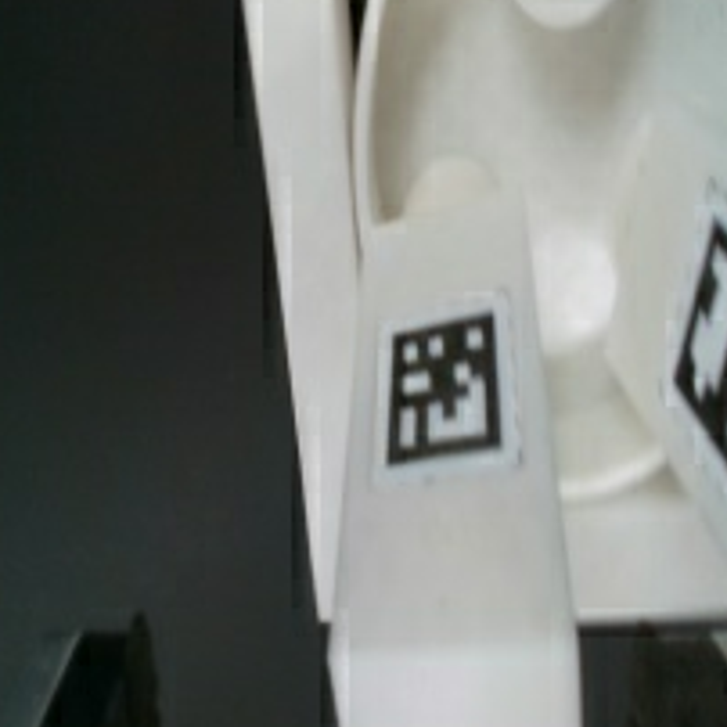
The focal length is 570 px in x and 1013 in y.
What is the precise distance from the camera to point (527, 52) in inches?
5.87

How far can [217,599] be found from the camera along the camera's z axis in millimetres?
214

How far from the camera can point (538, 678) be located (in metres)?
0.082

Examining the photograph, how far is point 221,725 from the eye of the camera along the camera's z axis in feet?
0.751

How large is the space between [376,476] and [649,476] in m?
0.087

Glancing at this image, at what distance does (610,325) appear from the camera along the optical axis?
0.142m

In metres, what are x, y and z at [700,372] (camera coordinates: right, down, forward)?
(0.067, 0.001, 0.115)

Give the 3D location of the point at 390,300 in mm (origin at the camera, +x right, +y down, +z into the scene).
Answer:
(6, -8, 125)

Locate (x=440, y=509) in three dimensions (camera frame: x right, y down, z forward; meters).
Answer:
(0.013, 0.014, 0.097)

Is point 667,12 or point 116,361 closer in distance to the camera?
point 667,12

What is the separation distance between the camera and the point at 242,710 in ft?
0.742

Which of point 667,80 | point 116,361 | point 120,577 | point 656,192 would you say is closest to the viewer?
point 656,192

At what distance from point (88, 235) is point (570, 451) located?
152 millimetres

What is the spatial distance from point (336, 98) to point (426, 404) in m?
0.051

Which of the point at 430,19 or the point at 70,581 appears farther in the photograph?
the point at 70,581

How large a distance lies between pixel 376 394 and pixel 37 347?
5.50 inches

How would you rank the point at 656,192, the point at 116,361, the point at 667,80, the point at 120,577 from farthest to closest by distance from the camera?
the point at 120,577 > the point at 116,361 > the point at 667,80 > the point at 656,192

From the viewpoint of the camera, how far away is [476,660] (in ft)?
0.274

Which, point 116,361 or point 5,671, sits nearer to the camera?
point 116,361

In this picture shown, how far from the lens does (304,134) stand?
0.450 ft

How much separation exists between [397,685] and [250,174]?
0.367 feet

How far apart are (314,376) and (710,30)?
11.2 cm

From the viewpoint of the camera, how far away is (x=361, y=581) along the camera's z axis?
94mm
